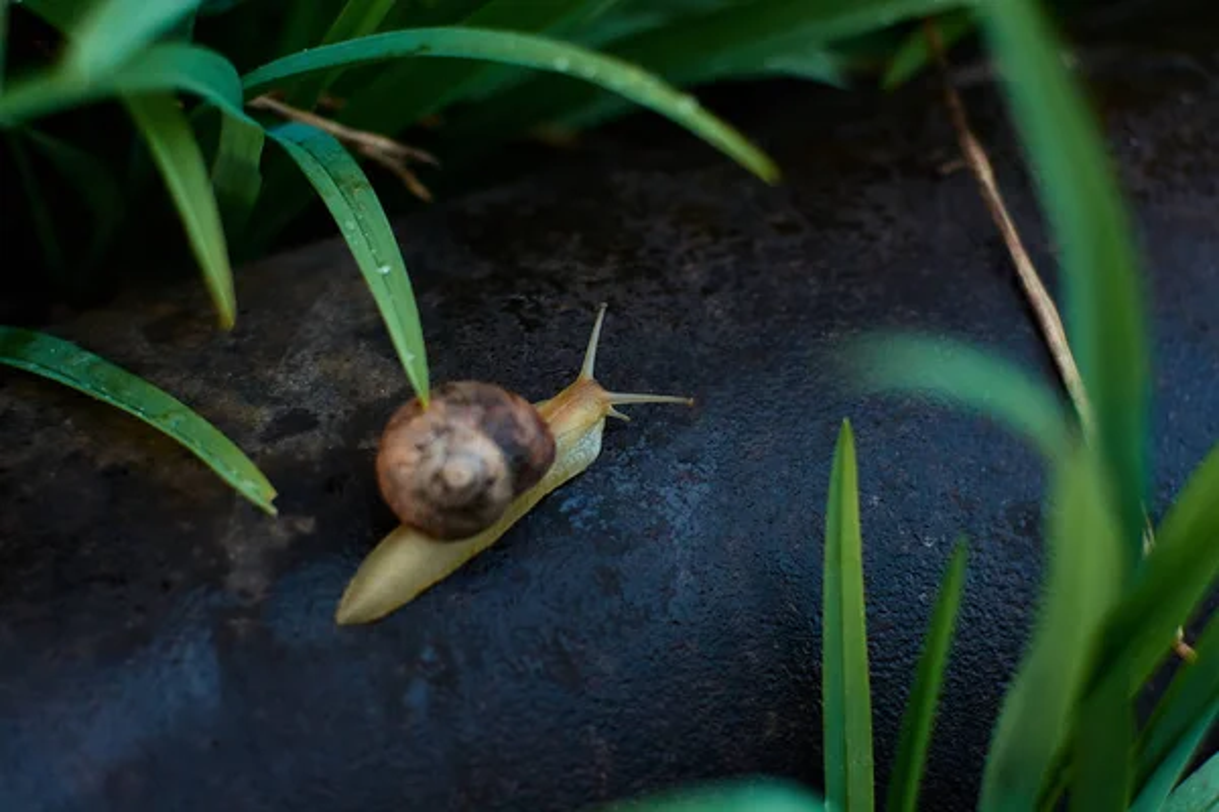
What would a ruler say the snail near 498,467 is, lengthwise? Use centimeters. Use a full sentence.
The longest measurement of the snail near 498,467 is around 4.3 cm.
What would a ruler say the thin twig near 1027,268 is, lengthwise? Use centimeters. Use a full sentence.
The longest measurement of the thin twig near 1027,268 is around 8.8 cm.
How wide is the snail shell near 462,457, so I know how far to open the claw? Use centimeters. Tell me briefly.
Width-wise, the snail shell near 462,457 comes in at 1.9 cm.
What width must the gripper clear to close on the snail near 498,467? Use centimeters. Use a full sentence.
To grasp the snail near 498,467, the gripper must open about 1.6 cm.
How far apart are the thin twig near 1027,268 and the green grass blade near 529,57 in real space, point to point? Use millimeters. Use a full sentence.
The actual distance between the thin twig near 1027,268 and the green grass blade near 529,57 is close to 80 mm.
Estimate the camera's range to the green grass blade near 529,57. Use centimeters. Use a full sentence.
In camera coordinates, the green grass blade near 529,57 has a depth of 21.9 cm.
